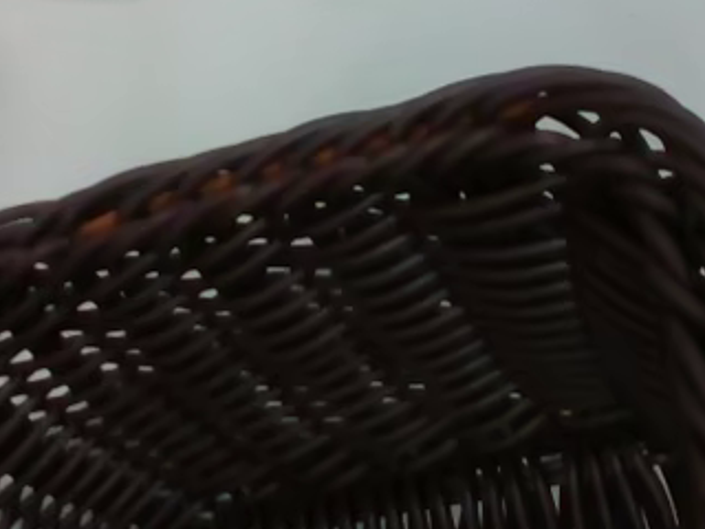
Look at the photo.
The camera is separated from the surface at (135,153) by 18.3 inches.
In camera coordinates, the surface at (510,450) has a depth of 15.5 inches.
The camera depth at the surface at (84,49) is 19.0 inches.
The distance between the camera and the surface at (571,479) comes out to 15.2 inches.
Comparing the surface at (146,135) with the surface at (664,494), the object at greater depth is the surface at (146,135).
The distance from the surface at (664,494) to the surface at (146,135) is 8.3 inches.
In this image, the depth of the surface at (532,503) is roughly 15.2 inches.
